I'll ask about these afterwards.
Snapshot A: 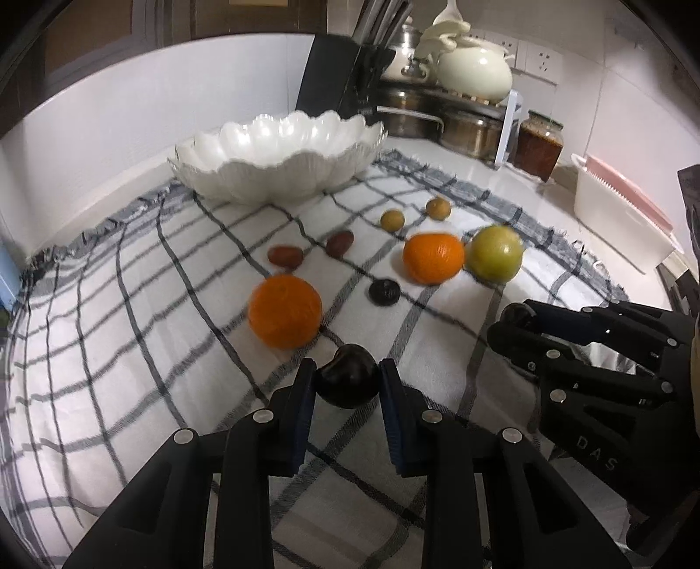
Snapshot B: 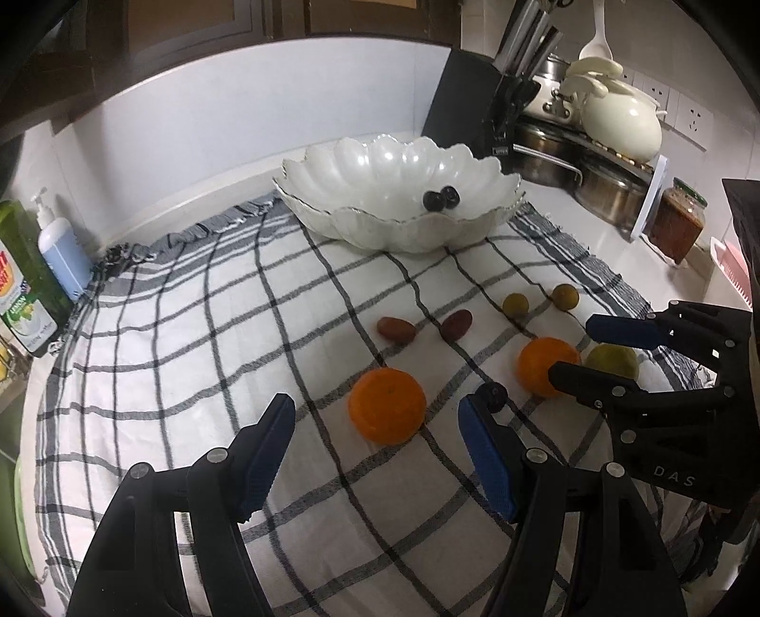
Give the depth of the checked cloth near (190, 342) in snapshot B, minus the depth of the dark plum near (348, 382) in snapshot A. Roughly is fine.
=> 11 cm
